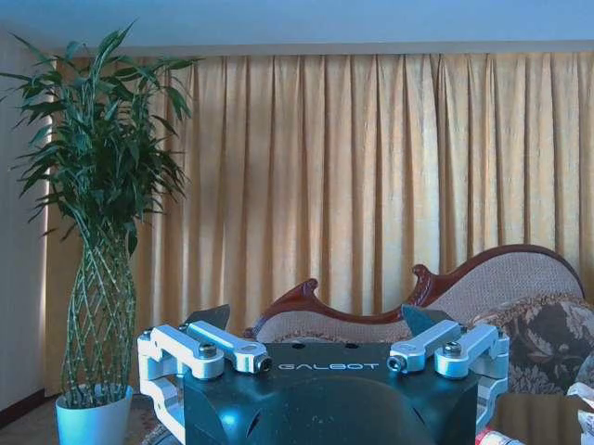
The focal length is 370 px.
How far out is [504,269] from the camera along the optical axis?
1801mm

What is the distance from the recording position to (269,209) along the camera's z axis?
2459 mm

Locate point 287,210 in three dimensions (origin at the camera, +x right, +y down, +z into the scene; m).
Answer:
(-0.076, -0.110, 2.438)

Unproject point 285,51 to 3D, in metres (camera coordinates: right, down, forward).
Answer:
(-0.088, -1.162, 2.401)

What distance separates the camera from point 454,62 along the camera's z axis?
96.31 inches

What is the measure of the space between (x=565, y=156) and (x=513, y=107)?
0.469 meters

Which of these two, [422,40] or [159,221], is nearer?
[422,40]

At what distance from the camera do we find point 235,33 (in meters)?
2.118

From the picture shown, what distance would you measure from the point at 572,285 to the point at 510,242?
67.1 centimetres

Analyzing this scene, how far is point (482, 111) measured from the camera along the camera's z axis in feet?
8.004

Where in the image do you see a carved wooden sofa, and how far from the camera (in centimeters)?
(482,298), 175.9 centimeters

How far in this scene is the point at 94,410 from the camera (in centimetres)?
162.9

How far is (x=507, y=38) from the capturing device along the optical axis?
215.7 centimetres

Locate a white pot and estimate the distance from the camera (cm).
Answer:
(94, 423), 163.2 cm

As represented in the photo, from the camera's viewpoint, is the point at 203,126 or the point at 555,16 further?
the point at 203,126

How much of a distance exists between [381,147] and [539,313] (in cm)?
134.7

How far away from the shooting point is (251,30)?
2.068m

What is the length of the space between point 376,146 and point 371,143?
1.53 inches
